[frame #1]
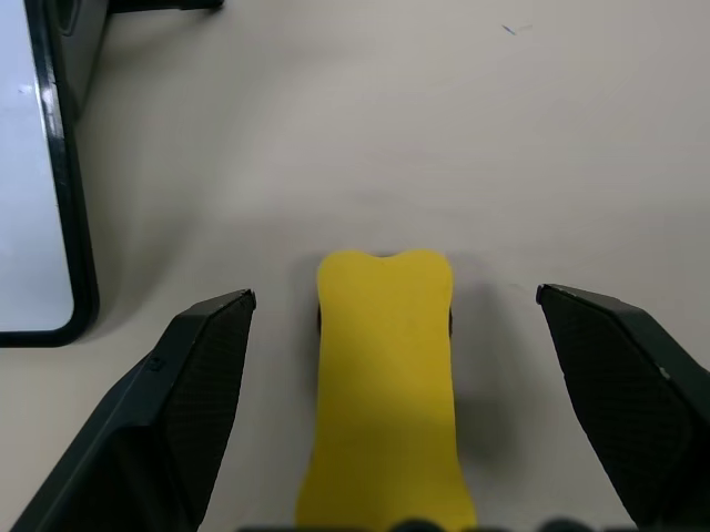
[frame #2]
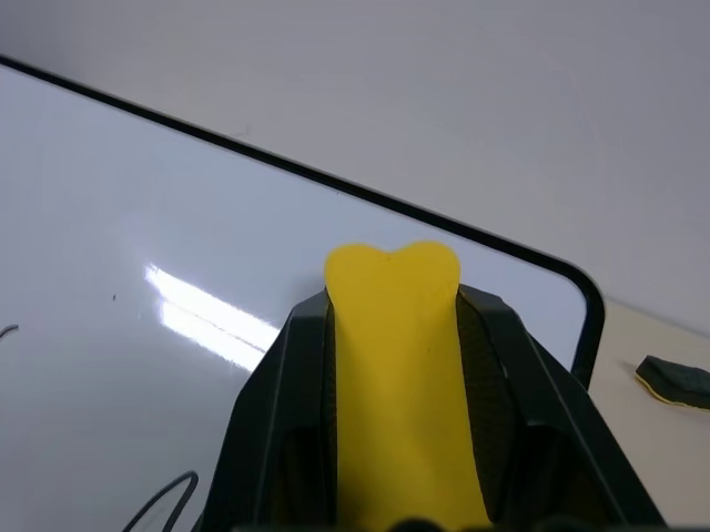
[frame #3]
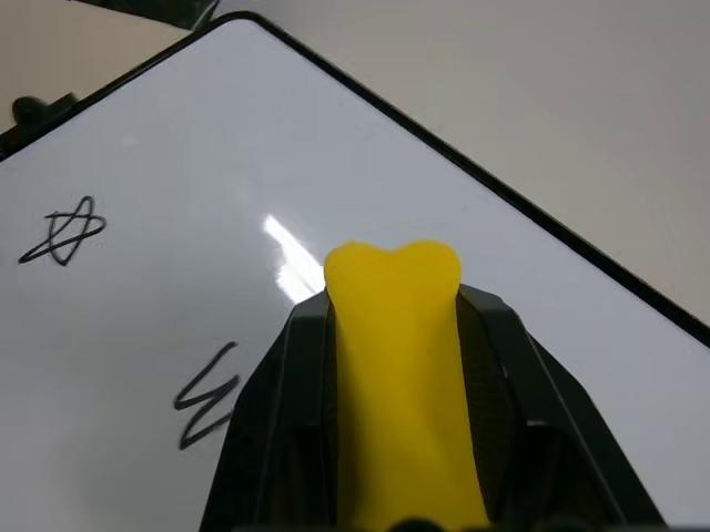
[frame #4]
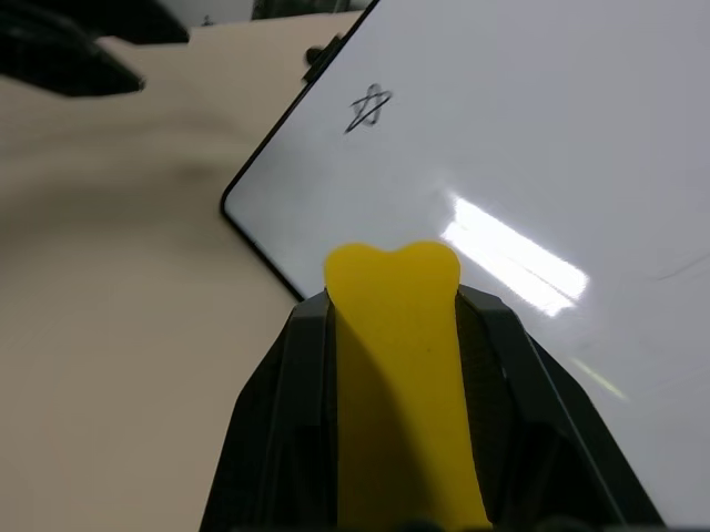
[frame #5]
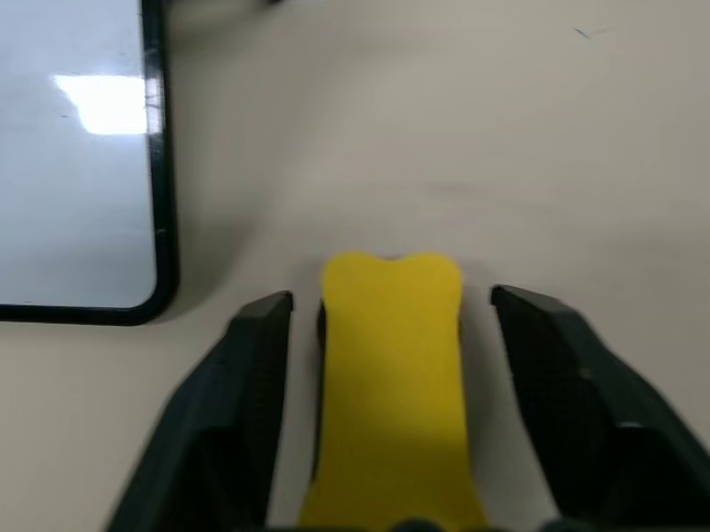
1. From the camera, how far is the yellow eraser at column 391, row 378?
8.8 cm
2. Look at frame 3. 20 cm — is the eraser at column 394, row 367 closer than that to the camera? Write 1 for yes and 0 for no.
1
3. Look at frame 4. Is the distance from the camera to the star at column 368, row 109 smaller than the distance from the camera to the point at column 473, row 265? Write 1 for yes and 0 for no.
0
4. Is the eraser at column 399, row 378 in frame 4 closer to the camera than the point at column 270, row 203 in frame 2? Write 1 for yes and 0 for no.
1
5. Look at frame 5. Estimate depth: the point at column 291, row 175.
11.4 cm
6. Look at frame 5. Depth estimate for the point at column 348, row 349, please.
9.1 cm
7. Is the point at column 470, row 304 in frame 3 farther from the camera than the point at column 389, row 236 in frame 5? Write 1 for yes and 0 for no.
0
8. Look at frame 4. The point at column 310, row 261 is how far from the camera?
20.3 cm
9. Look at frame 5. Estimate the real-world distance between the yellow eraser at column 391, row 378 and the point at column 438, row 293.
2.2 cm
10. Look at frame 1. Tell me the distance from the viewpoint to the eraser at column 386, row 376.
9.8 cm
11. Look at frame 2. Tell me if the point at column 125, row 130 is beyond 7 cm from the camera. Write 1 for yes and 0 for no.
1
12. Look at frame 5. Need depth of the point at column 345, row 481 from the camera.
8.0 cm
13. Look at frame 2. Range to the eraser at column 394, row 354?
9.1 cm
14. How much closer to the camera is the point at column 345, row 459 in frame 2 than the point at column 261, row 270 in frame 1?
4.3 cm
